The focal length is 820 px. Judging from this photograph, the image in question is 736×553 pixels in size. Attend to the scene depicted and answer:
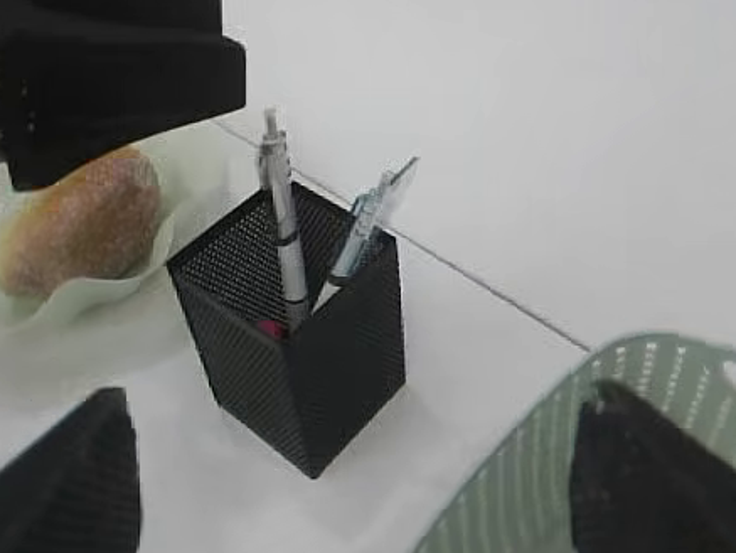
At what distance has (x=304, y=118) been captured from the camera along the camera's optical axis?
1.920ft

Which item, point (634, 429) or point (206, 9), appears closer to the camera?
point (634, 429)

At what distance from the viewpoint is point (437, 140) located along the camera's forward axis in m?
0.557

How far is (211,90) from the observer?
0.276 metres

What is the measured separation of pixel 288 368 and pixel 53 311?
6.51 inches

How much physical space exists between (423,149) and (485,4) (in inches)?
7.30

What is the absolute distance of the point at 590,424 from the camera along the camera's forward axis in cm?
11.1

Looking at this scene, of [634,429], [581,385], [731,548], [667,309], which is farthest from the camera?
[667,309]

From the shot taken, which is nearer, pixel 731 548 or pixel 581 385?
pixel 731 548

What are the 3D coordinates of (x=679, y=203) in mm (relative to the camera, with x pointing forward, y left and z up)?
(498, -187, 44)

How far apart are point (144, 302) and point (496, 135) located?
254mm

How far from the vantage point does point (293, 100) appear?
601 mm

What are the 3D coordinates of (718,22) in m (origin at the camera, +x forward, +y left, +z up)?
(0.615, -0.261, 0.190)

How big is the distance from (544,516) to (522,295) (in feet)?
0.453

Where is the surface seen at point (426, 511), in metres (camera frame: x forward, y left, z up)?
(0.386, -0.027, -0.107)

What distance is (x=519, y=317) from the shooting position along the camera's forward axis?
453 millimetres

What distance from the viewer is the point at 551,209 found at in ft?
1.656

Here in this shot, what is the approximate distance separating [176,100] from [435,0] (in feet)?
1.486

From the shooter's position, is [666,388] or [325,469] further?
[325,469]

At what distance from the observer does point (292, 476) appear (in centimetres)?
40.1

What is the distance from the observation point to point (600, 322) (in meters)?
0.446

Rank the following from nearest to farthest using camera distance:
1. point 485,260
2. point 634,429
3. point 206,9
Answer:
point 634,429, point 206,9, point 485,260

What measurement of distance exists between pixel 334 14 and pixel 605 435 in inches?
24.28
